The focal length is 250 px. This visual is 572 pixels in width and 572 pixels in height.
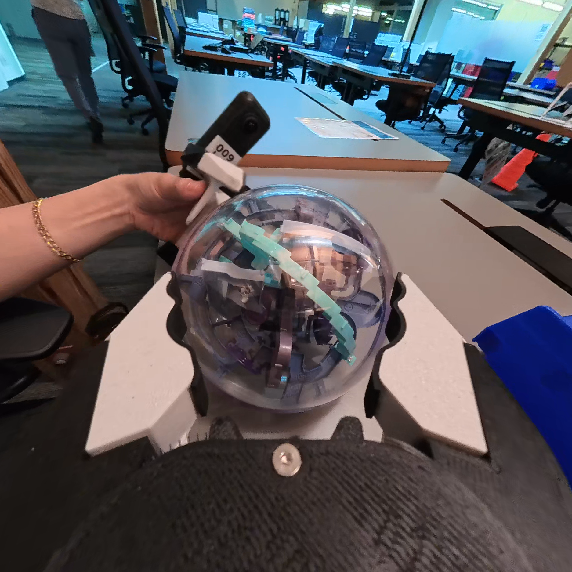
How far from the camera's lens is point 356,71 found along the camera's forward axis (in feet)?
9.221

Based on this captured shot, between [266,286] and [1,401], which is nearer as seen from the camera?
[266,286]

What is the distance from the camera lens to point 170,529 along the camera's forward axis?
0.040m

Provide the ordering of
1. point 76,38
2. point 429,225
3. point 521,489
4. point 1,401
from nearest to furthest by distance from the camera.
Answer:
point 521,489
point 429,225
point 1,401
point 76,38

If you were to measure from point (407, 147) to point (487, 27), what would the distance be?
6681 mm

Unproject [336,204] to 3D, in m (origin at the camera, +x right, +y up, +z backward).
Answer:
(0.031, 0.050, -0.153)

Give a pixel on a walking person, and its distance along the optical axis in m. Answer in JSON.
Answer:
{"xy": [66, 43], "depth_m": 2.095}

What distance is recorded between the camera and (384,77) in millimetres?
2549

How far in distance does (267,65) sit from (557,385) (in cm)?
286.4

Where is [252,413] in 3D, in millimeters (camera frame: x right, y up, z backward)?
(-28, -105, -201)

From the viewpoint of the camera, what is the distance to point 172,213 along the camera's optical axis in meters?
0.265

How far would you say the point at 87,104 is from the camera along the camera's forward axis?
234.1cm

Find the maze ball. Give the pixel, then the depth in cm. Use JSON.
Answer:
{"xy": [278, 296], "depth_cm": 12.9}

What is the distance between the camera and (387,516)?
42 mm

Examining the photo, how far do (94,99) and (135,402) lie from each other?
11.555ft

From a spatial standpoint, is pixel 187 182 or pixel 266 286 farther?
pixel 187 182

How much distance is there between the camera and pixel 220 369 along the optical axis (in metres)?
0.138

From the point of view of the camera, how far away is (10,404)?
335 mm

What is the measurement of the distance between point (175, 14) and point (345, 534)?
22.096 feet
